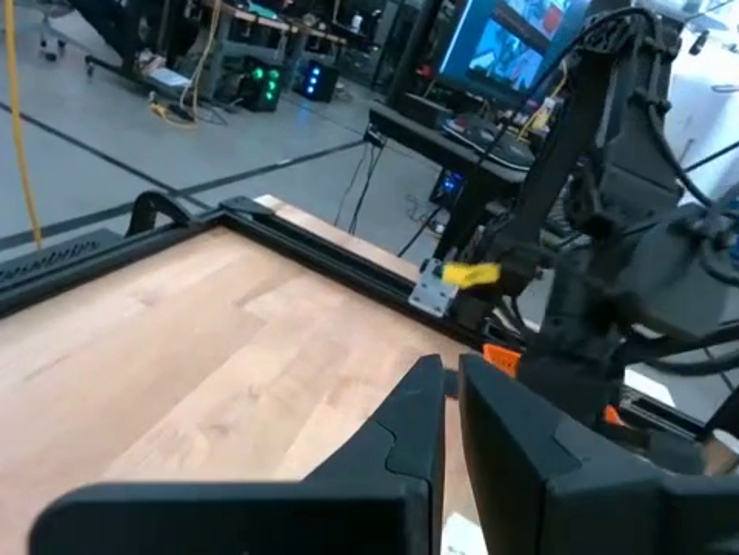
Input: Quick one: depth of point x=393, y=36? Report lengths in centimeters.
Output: Roughly 528cm
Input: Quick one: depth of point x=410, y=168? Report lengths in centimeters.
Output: Roughly 480cm
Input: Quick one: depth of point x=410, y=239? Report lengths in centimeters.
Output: Roughly 321cm
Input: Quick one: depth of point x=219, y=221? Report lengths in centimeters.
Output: Roughly 69cm
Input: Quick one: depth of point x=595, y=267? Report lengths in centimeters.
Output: Roughly 32cm
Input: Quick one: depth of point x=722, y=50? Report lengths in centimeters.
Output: Roughly 445cm
